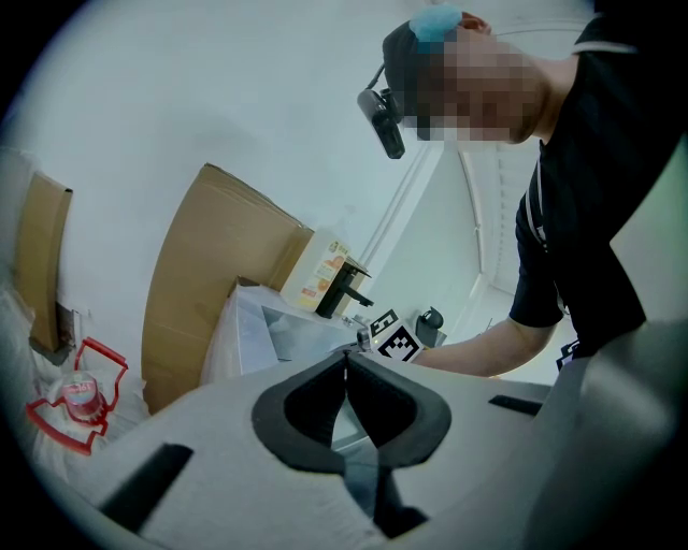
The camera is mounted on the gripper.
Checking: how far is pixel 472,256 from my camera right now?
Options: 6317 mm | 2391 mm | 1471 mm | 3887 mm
2391 mm
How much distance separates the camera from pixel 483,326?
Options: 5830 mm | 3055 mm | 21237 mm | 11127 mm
3055 mm
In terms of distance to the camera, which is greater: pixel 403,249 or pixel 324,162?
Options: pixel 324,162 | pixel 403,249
pixel 403,249
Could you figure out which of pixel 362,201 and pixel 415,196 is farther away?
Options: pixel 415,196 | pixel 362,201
pixel 415,196
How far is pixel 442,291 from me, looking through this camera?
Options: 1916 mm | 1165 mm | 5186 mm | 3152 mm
1916 mm
